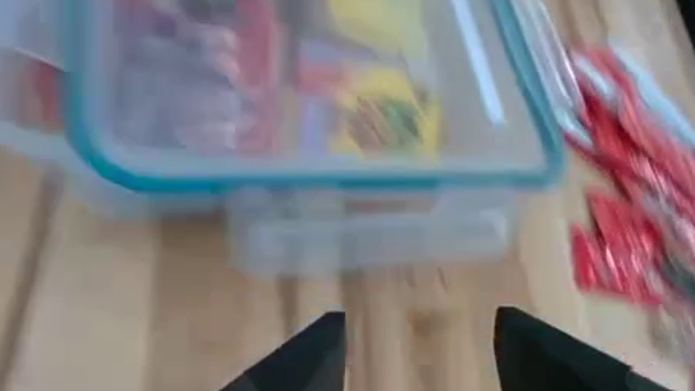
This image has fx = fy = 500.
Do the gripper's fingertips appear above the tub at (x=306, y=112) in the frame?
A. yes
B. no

B

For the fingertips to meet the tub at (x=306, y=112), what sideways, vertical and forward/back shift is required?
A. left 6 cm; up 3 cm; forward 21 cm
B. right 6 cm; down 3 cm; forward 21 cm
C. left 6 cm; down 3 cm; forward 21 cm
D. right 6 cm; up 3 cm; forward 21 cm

A

